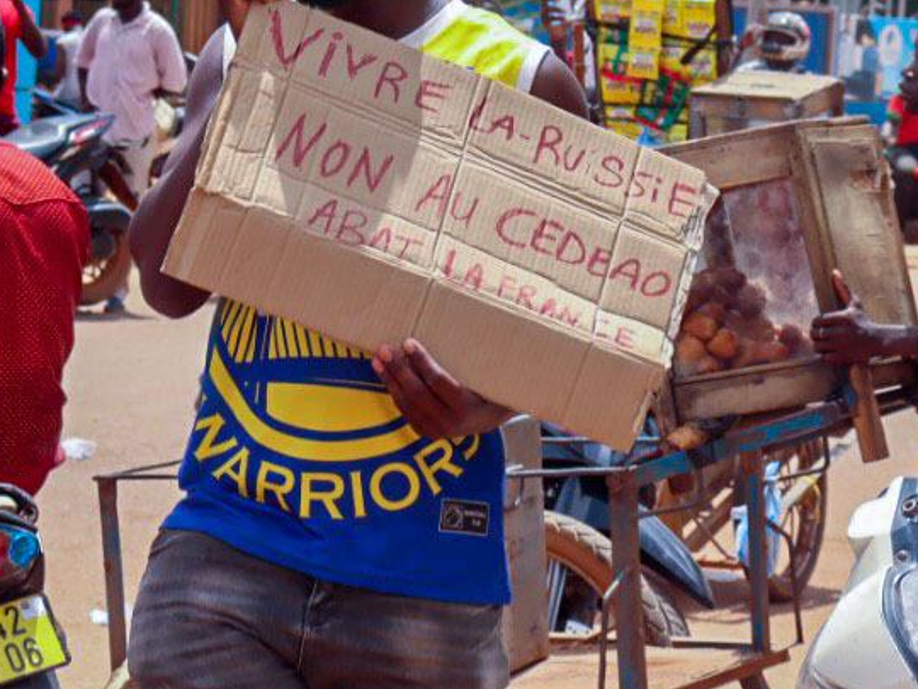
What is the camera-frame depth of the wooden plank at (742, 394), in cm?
454.3
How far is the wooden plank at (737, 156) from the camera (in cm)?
455.9
